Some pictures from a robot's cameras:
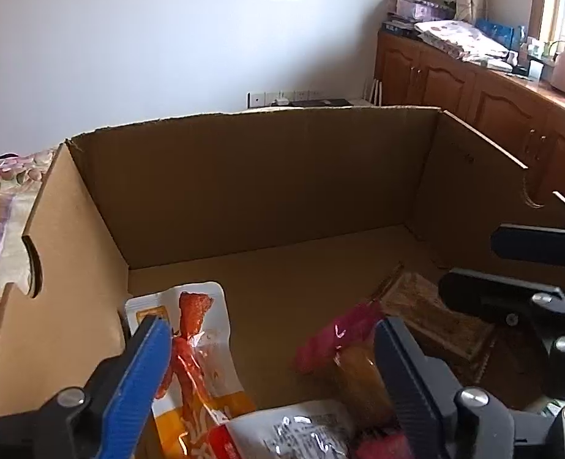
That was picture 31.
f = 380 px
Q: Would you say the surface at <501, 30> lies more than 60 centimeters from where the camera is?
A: yes
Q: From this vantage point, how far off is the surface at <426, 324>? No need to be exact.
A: 24 centimeters
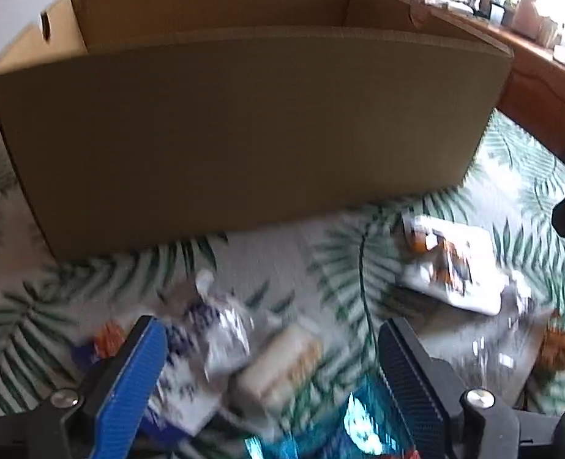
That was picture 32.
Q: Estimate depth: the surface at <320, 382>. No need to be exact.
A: 17 centimeters
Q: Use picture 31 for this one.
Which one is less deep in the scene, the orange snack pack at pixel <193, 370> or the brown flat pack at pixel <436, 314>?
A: the orange snack pack
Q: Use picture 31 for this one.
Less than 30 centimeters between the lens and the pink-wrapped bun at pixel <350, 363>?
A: yes
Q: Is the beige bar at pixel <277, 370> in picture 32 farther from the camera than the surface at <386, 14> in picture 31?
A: no
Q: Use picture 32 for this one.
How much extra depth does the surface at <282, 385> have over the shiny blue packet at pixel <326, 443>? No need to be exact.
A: 3 centimeters
